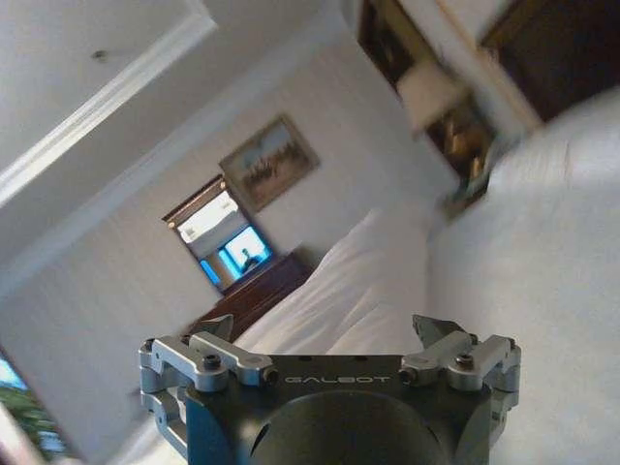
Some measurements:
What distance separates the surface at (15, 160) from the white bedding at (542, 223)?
~324.8cm
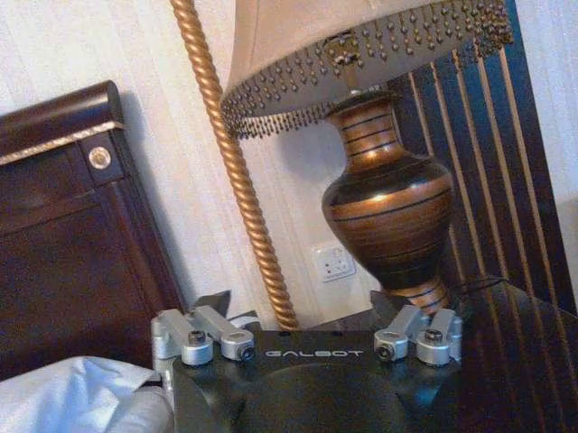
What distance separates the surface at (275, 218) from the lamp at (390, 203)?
~35.4cm
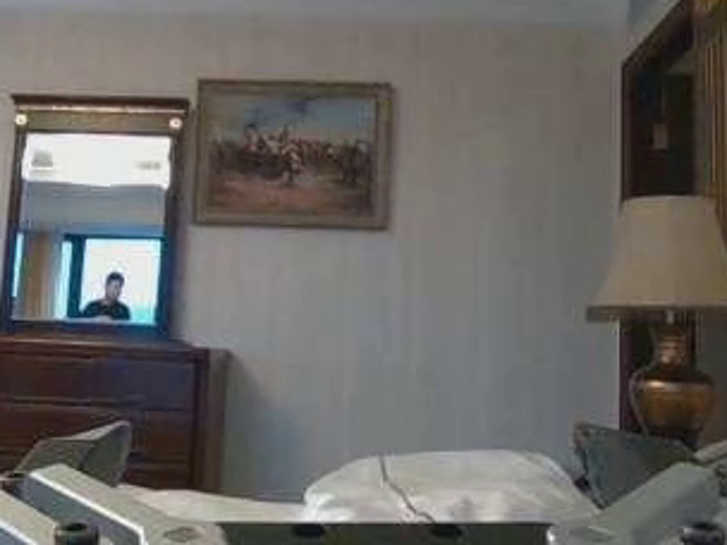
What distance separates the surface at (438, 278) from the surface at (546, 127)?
~75.3cm
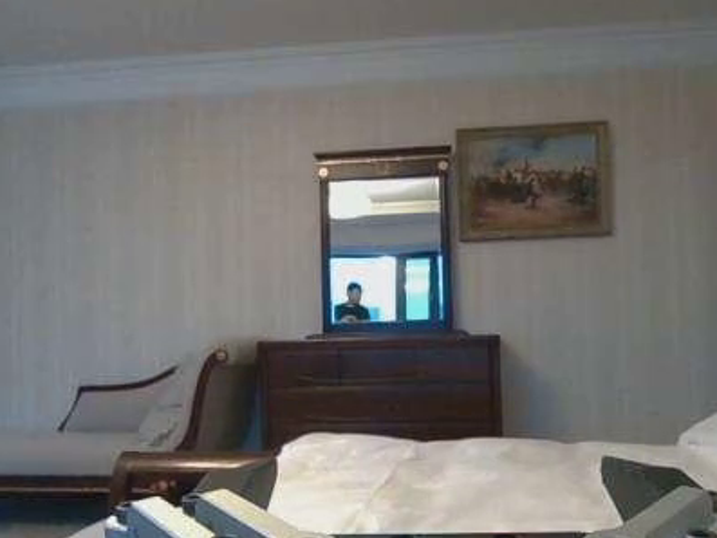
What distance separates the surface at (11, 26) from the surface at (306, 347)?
~215.8cm
